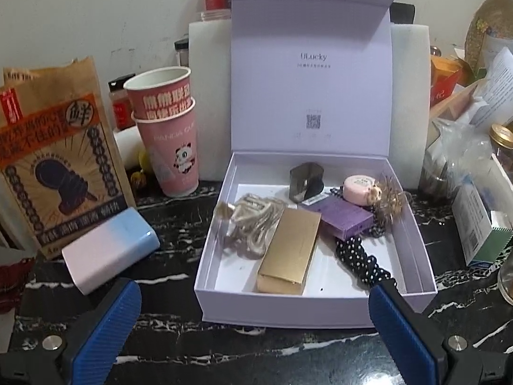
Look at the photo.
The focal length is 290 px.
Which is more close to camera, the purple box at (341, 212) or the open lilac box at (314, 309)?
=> The closer one is the open lilac box.
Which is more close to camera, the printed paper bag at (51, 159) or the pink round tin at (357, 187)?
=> The closer one is the printed paper bag.
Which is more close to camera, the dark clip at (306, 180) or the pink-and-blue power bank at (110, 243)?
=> The closer one is the pink-and-blue power bank.
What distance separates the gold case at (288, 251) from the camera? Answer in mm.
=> The depth is 286 mm.
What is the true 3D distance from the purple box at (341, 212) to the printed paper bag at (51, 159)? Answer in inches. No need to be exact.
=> They're about 14 in apart.
